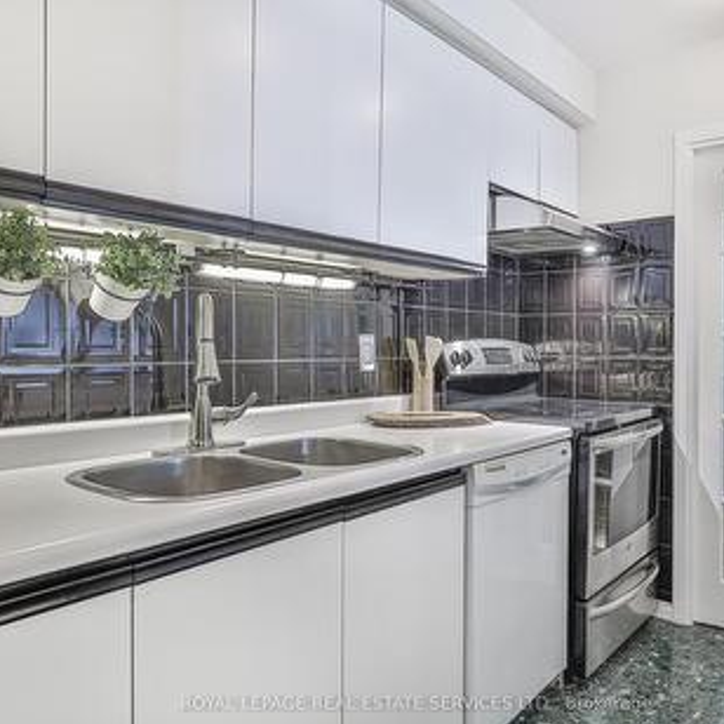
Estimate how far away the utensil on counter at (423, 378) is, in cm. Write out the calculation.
Edges: (424, 336), (424, 413)
Physical size ≈ 30.1 cm
Size in the image = 413 - 336 = 77 px
Focal length ≈ 650 px
Distance = focal length × physical size / size in the image = 650 × 30.1 / 77 = 254.1 cm
